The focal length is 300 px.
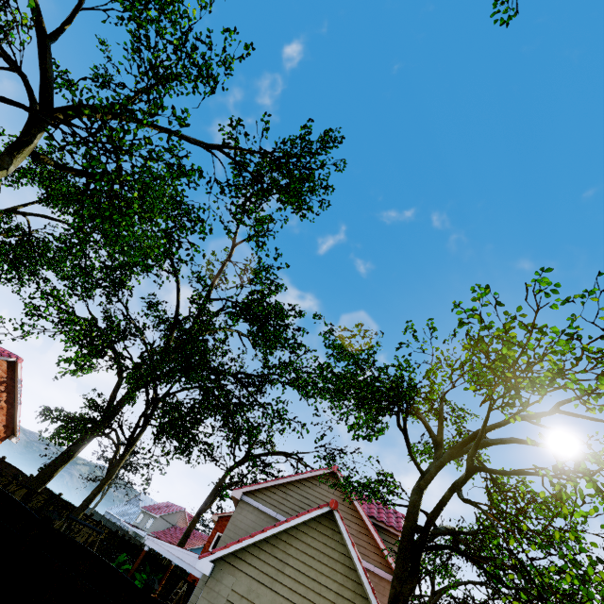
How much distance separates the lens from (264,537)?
10.3 meters

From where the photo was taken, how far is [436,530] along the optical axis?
27.8 feet

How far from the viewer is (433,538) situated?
356 inches

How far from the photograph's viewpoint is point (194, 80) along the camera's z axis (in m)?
7.66

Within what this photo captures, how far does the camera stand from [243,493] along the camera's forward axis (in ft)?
51.3

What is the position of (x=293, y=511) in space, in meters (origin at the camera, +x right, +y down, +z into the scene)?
(-0.41, 10.59, 15.30)

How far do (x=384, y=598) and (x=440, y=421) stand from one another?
8937 mm

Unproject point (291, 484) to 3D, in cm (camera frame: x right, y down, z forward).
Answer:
(-58, 975, 1612)

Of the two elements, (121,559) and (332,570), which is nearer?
(332,570)

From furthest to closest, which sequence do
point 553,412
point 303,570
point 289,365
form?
1. point 289,365
2. point 303,570
3. point 553,412

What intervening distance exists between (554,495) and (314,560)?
8434 mm

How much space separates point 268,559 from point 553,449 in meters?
9.56

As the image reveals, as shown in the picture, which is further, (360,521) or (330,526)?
(360,521)

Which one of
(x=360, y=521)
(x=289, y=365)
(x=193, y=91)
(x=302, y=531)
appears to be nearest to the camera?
(x=193, y=91)

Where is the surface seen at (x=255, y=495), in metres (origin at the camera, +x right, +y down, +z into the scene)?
(-2.42, 10.04, 15.63)

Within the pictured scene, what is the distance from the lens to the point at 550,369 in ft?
18.2

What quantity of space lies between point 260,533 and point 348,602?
3.39 metres

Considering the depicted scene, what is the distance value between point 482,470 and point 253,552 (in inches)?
328

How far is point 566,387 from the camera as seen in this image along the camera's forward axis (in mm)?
5254

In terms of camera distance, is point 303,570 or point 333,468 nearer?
point 303,570

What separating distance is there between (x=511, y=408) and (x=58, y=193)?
14.0 metres

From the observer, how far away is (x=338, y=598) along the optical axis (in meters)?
9.54

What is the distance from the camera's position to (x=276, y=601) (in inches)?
369
